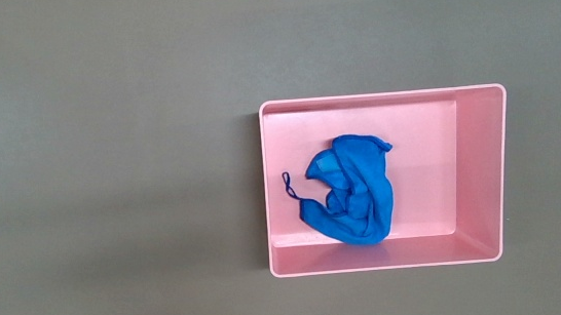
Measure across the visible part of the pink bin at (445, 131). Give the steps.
Real size ≈ 33.2 cm
Edges: (265, 189), (502, 172)
Size in the image = √((502 - 265)² + (189 - 172)²) = 238 px
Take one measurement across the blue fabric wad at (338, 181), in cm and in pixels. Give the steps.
Real size ≈ 15.9 cm
Edges: (338, 138), (338, 239)
Size in the image = 239 - 138 = 101 px
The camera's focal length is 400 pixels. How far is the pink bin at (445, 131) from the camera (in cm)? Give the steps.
Distance = focal length · real size / size in the image = 400 · 33.2 / 238 = 55.8 cm
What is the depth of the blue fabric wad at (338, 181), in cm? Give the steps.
Distance = focal length · real size / size in the image = 400 · 15.9 / 101 = 63.0 cm
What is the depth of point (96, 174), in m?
0.64
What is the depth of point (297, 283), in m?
0.66
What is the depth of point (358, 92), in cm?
61.2
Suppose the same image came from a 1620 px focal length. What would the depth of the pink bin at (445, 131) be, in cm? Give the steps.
Distance = focal length · real size / size in the image = 1620 · 33.2 / 238 = 226.0 cm
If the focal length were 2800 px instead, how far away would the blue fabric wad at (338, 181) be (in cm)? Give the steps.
Distance = focal length · real size / size in the image = 2800 · 15.9 / 101 = 440.8 cm
